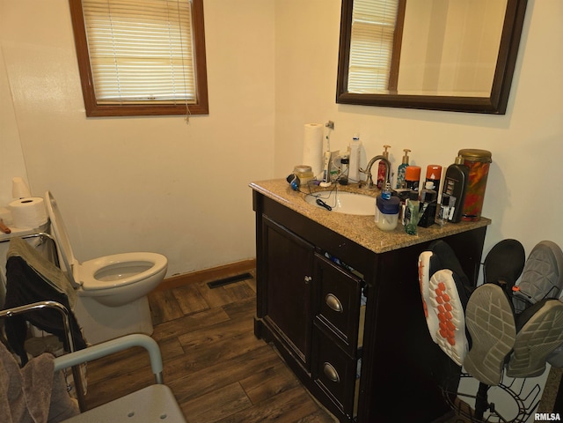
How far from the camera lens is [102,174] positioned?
2254mm

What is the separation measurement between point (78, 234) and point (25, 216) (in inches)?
22.9

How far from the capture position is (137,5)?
211 centimetres

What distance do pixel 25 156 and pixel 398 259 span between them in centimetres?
201

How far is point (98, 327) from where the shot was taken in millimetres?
2041

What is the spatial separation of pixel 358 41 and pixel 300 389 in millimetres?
1715

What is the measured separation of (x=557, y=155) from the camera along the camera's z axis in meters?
1.19

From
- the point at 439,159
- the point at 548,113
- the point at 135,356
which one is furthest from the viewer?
the point at 135,356

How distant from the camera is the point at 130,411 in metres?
1.05

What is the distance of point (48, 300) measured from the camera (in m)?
1.31

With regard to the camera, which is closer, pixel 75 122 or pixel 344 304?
pixel 344 304

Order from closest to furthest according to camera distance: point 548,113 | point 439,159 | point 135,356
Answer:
point 548,113 < point 439,159 < point 135,356

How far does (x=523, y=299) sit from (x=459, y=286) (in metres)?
0.28

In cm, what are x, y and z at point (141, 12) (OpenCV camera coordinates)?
(-80, -113, 213)

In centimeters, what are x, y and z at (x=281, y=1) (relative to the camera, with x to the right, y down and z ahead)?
(0, -135, 240)

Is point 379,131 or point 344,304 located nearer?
point 344,304

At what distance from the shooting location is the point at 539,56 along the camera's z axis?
1189mm

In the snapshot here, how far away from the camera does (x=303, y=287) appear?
1626mm

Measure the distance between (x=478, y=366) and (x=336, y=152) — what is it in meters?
1.16

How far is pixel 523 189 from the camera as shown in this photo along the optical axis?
129cm

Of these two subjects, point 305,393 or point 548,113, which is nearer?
point 548,113

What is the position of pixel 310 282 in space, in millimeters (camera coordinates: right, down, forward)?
(120, 296, 1561)

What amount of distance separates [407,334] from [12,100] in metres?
2.20
